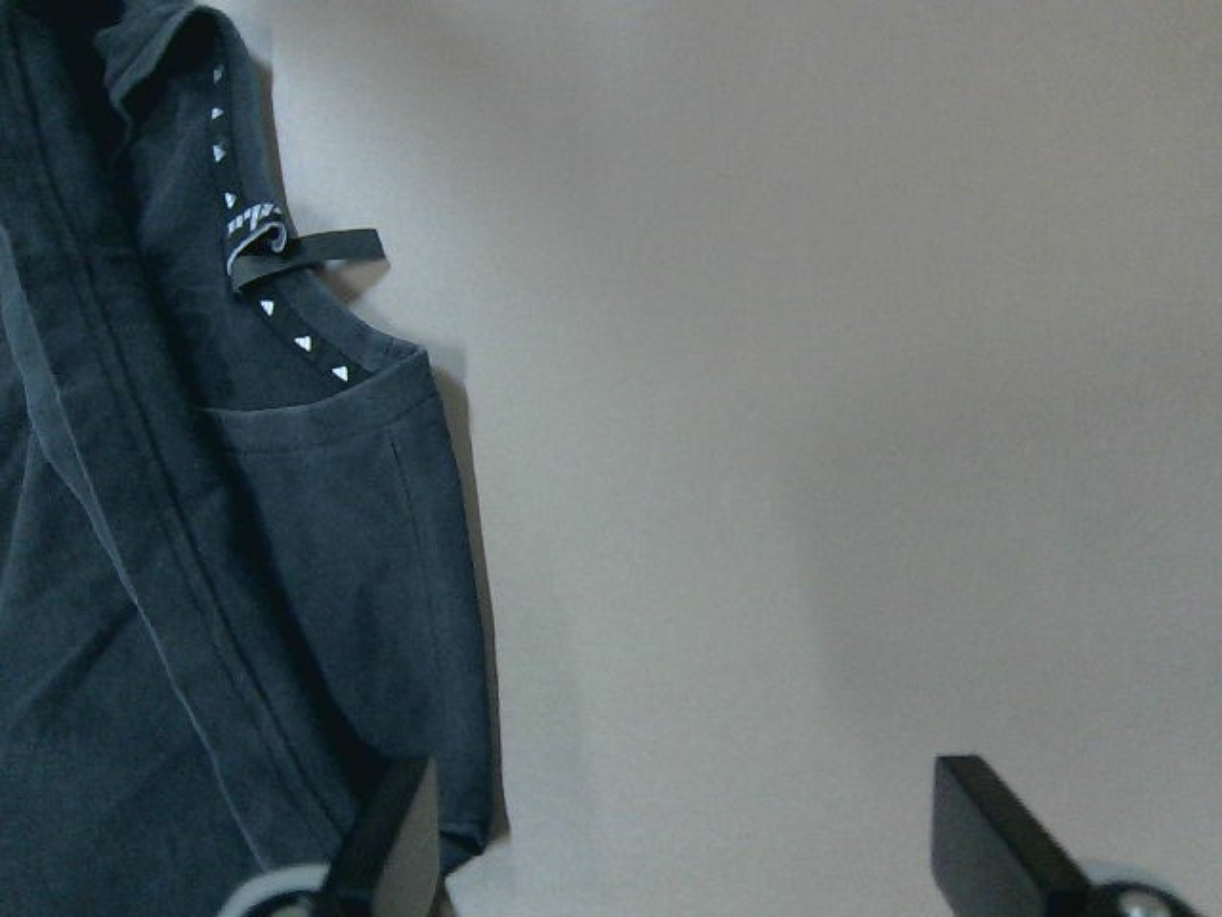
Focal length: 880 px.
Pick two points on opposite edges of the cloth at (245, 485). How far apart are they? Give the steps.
True size ≈ 32.4 cm
Opposite edges: (245, 52), (245, 879)
Apparent size = 879 - 52 = 827 px
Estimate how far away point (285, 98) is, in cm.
37.4
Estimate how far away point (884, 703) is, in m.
0.25
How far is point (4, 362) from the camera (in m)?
0.35
